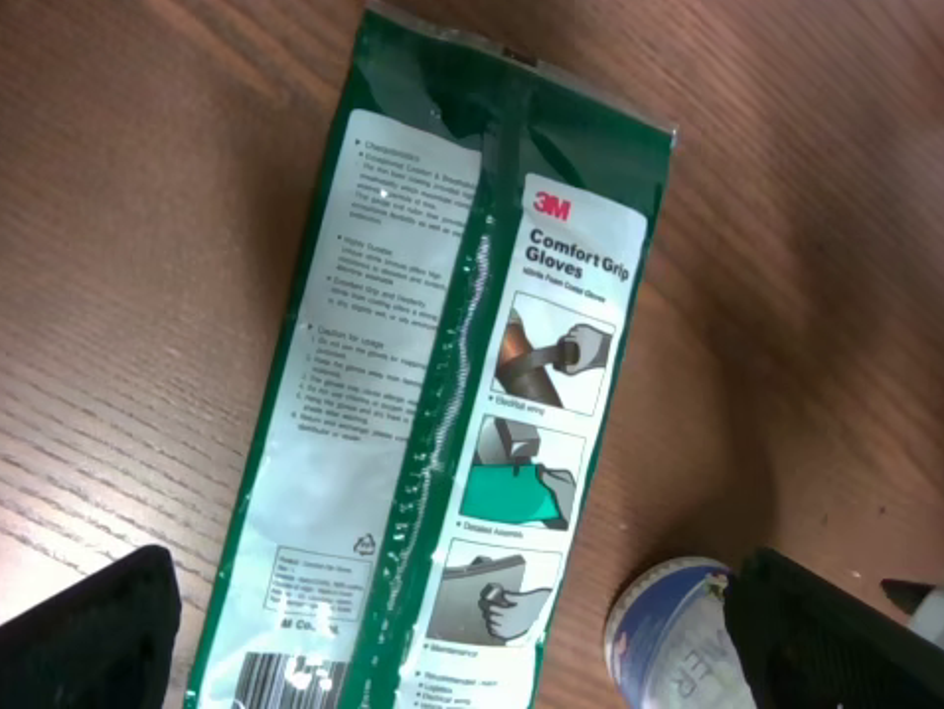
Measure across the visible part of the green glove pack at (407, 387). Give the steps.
Actual size ≈ 13.2 cm
Edge pixels: (275, 353), (598, 436)
Apparent size = √((598 − 275)² + (436 − 353)²) = 333 px
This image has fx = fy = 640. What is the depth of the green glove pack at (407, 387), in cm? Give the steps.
Depth = focal length × actual size ÷ apparent size = 640 × 13.2 ÷ 333 = 25.4 cm
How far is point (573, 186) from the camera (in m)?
0.253
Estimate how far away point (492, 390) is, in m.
0.241
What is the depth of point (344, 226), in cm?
23.1
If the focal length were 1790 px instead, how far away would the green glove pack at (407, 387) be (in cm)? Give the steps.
Depth = focal length × actual size ÷ apparent size = 1790 × 13.2 ÷ 333 = 71.0 cm
